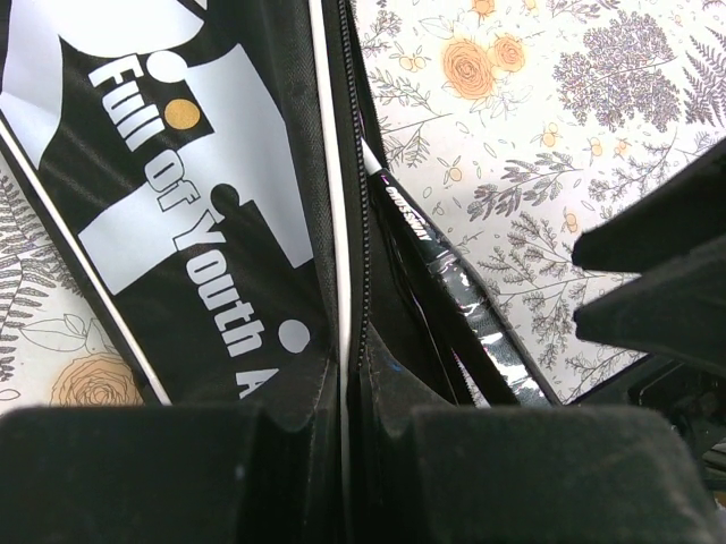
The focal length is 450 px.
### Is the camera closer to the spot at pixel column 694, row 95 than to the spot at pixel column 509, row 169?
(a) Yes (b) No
(b)

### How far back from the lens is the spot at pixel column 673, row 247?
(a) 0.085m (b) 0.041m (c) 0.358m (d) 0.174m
(d)

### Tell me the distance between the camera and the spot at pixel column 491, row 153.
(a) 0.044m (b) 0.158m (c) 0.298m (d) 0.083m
(c)

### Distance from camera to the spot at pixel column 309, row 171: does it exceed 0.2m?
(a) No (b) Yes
(a)

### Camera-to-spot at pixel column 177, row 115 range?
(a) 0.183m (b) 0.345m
(a)

